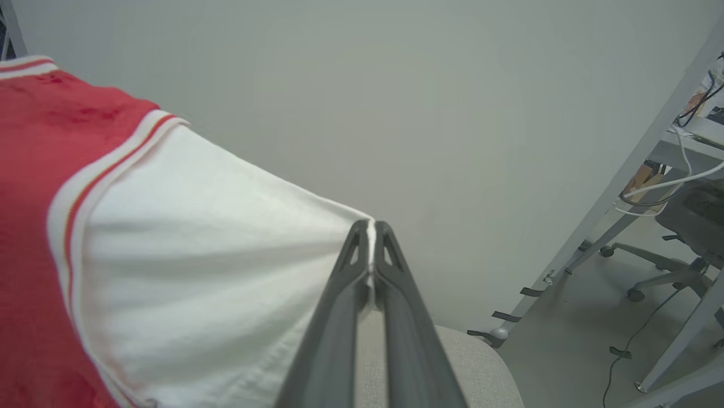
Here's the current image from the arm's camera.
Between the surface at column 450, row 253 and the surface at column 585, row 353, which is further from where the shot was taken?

the surface at column 585, row 353

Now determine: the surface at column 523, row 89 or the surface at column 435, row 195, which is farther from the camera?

the surface at column 435, row 195

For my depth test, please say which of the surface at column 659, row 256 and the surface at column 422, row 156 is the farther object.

the surface at column 659, row 256

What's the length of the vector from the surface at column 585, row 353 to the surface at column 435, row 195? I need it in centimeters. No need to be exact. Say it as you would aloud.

one hundred four centimetres

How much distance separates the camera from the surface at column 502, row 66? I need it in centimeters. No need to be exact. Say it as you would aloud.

thirty-nine centimetres

